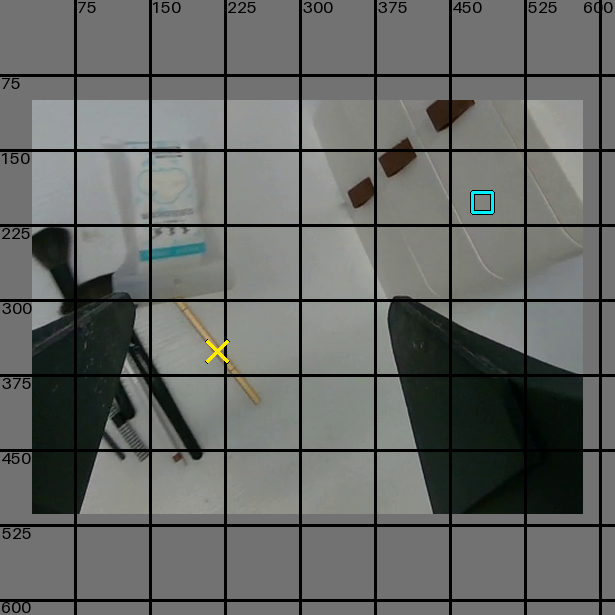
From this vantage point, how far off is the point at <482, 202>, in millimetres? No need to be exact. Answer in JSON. {"estimate_mm": 362}
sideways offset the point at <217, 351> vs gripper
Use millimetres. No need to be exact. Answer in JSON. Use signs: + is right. {"right_mm": -51}
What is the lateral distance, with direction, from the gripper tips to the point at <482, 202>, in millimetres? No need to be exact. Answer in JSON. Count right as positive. {"right_mm": 177}
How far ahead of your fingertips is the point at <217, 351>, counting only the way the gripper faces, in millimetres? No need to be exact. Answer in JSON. {"estimate_mm": 109}
